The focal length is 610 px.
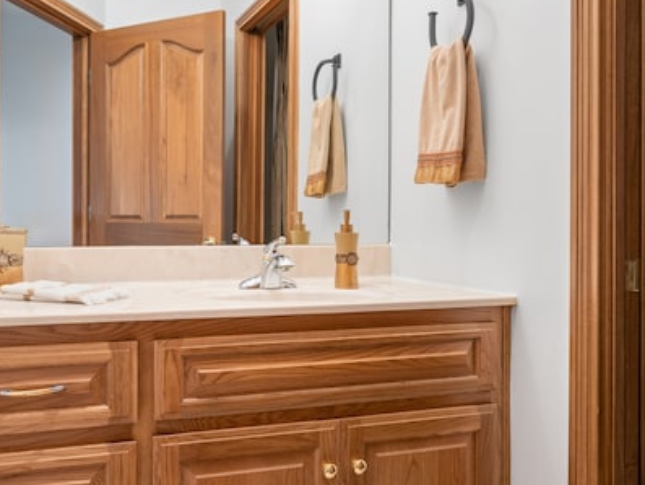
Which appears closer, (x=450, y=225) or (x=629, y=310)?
(x=629, y=310)

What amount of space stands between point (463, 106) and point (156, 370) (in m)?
1.00

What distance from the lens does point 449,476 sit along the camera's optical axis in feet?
4.90

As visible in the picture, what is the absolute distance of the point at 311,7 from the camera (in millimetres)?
1972

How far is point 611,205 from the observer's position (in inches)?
51.7

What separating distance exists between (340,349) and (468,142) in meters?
0.64

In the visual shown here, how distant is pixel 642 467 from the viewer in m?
1.39

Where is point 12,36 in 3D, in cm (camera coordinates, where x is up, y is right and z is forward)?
(57, -86, 159)

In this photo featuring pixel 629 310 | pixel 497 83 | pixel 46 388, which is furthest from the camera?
pixel 497 83

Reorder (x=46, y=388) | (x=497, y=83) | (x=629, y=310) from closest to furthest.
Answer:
(x=46, y=388), (x=629, y=310), (x=497, y=83)

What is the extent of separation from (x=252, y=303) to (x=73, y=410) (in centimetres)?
43

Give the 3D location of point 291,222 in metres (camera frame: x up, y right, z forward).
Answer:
(0.07, -0.10, 1.97)

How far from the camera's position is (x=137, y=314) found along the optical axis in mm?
1175

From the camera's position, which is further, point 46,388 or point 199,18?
point 199,18

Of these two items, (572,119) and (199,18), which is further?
(199,18)

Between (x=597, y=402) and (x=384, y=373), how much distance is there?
16.7 inches

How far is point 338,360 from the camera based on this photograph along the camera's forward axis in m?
1.37

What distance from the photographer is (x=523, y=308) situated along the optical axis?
1517mm

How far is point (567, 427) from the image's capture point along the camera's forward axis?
55.6 inches

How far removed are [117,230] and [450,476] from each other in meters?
1.08

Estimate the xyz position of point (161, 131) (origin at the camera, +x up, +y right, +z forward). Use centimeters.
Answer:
(33, -48, 178)

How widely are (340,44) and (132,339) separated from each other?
1238 mm

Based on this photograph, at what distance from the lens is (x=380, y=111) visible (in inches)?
80.4
